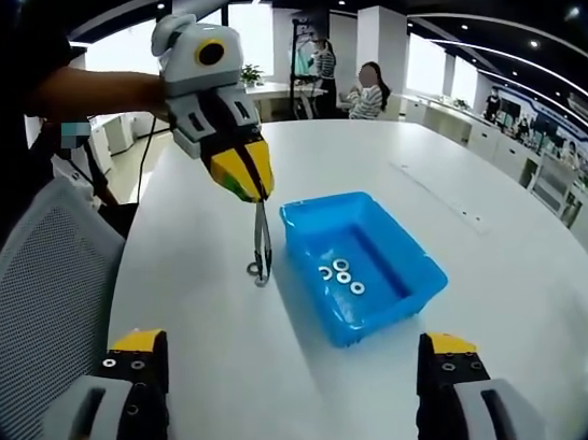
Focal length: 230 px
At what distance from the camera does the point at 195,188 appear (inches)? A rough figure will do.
Close to 16 inches.
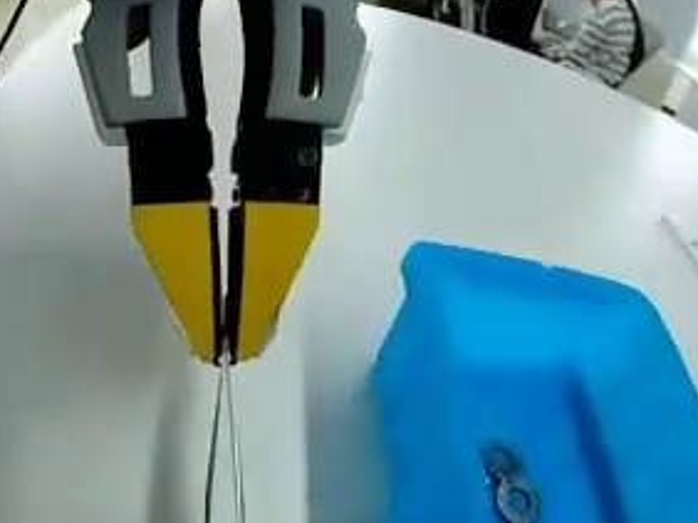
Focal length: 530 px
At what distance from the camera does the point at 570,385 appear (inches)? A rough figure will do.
Close to 9 inches.
